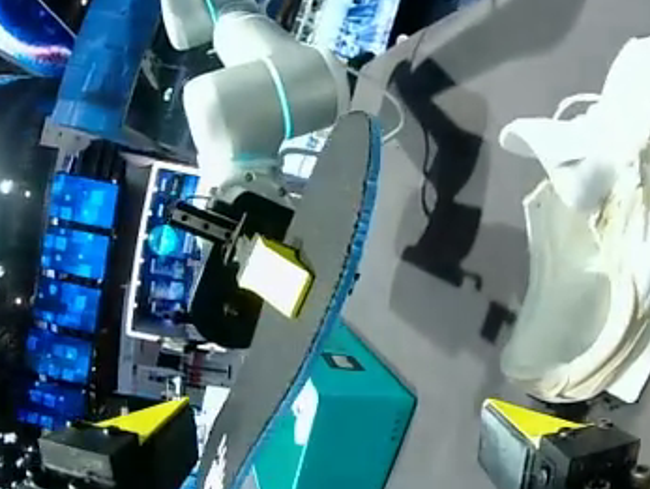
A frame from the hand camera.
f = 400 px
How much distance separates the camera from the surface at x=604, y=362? The depth is 0.189m.
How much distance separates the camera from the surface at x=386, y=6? The depth is 2.343m.
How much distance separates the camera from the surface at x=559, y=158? The depth is 0.171m.
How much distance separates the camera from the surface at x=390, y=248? The depth is 0.654m.
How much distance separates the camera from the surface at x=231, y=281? The depth is 0.274m.
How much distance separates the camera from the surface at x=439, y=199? The depth is 0.543m.
